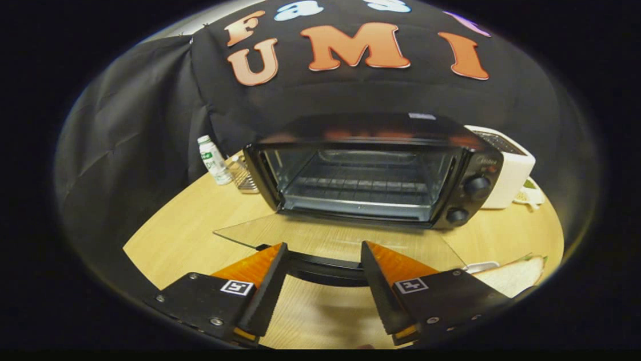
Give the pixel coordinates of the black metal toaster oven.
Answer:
(374, 169)

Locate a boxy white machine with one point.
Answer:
(509, 169)

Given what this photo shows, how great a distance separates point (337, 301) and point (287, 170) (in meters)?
0.280

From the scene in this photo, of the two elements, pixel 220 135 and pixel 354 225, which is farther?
pixel 220 135

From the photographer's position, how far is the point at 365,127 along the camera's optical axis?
277 mm

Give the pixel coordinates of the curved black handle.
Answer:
[326, 269]

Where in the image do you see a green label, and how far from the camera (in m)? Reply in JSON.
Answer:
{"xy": [208, 155], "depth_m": 0.474}

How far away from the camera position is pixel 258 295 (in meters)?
0.073

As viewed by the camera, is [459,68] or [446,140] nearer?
[446,140]

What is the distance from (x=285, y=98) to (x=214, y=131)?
0.578 meters

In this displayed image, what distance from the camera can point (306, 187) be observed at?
1.332 feet

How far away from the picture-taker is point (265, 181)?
0.316m

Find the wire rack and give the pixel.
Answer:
(354, 183)

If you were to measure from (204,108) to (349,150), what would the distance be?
1.061 m

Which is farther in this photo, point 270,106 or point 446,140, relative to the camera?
point 270,106

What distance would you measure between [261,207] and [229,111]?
747mm

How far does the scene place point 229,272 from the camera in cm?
9.2

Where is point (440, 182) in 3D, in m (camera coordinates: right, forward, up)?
(0.172, 0.232, -0.003)

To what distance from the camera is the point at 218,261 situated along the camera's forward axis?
304 millimetres

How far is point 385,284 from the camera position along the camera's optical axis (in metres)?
0.081

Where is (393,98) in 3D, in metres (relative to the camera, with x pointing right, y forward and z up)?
(0.256, 0.570, 0.337)

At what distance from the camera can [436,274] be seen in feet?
0.240
